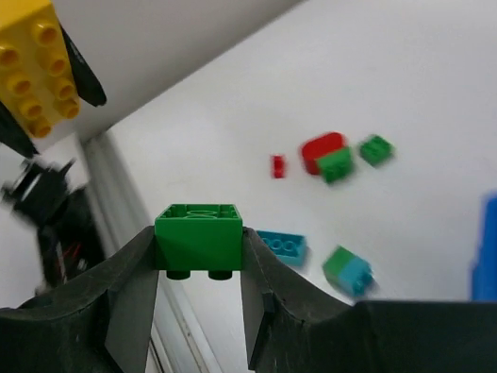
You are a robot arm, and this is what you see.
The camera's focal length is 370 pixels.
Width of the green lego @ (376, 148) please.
about 3.5 cm

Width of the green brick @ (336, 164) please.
about 4.1 cm

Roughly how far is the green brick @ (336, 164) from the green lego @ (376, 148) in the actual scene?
about 5.8 cm

